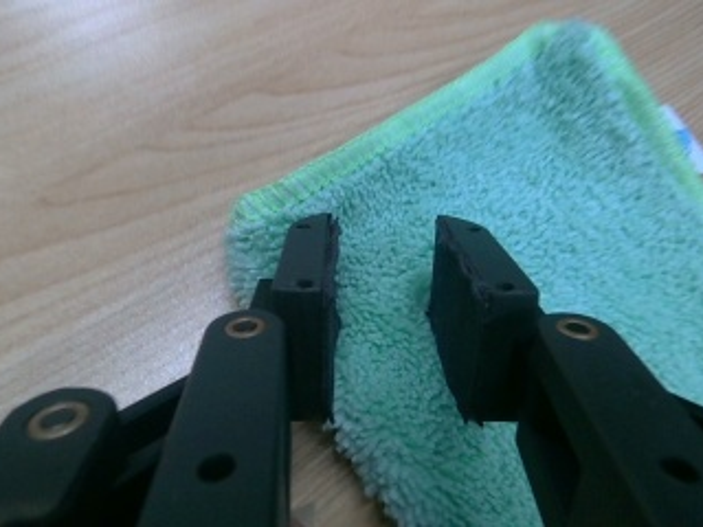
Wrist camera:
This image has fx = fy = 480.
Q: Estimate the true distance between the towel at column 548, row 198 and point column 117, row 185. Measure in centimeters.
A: 10.8 cm
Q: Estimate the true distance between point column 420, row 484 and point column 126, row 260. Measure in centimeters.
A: 8.0 cm
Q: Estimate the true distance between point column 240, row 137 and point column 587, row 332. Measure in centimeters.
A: 9.7 cm
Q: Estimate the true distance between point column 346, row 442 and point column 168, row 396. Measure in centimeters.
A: 3.6 cm
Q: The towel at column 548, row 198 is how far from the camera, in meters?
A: 0.121 m
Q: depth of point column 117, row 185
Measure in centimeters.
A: 11.6 cm
